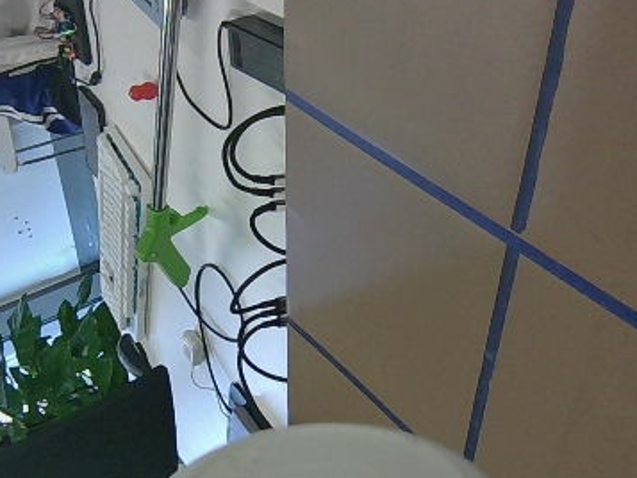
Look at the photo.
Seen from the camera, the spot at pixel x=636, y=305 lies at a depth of 18.1 inches.
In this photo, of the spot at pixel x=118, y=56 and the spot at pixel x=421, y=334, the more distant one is the spot at pixel x=118, y=56.
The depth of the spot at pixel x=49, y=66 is 62.2 inches.
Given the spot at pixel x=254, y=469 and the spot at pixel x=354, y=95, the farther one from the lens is the spot at pixel x=354, y=95.
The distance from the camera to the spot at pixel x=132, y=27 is 40.1 inches.
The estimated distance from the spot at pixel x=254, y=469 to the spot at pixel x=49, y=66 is 62.0 inches.
